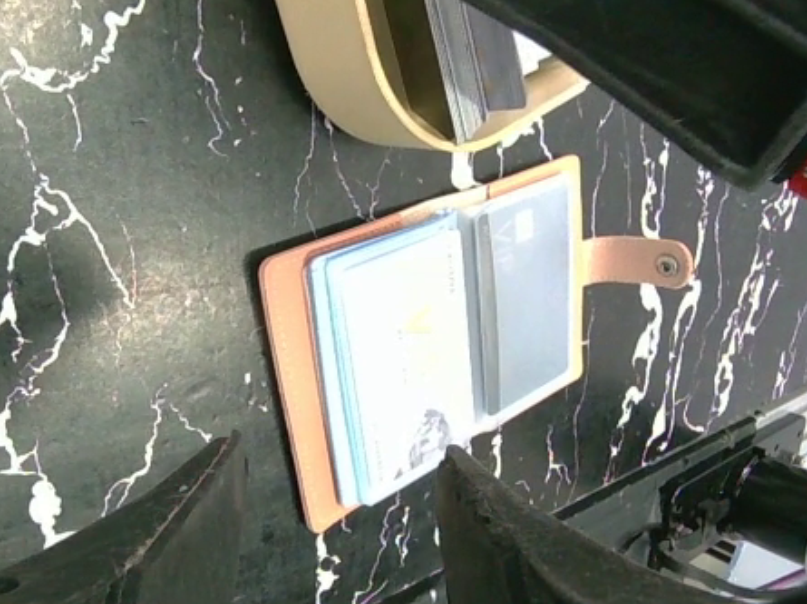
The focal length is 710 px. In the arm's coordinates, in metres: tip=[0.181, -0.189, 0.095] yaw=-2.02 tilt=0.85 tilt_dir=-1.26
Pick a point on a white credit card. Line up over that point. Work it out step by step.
White credit card: pixel (405, 300)
Going straight down, the gripper lands at: (165, 359)
Offset right in the picture ≈ 0.082 m
Offset up in the picture ≈ 0.008 m
Picture right, in the arm's axes = (cos(yaw), sin(yaw)) = (cos(-2.02), sin(-2.02)) = (-0.434, -0.901)
Picture up, in the arm's axes = (-sin(yaw), cos(yaw)) = (0.901, -0.434)
Move = offset right * picture right + offset up * picture up = 0.082 * (-0.434, -0.901) + 0.008 * (0.901, -0.434) = (-0.028, -0.077) m
New position = tip + move = (0.181, -0.189) + (-0.028, -0.077) = (0.153, -0.266) m
Distance to move = sqrt((-0.028)^2 + (-0.077)^2) = 0.082 m
Already lined up (within 0.02 m)? 0.082 >= 0.02, so no
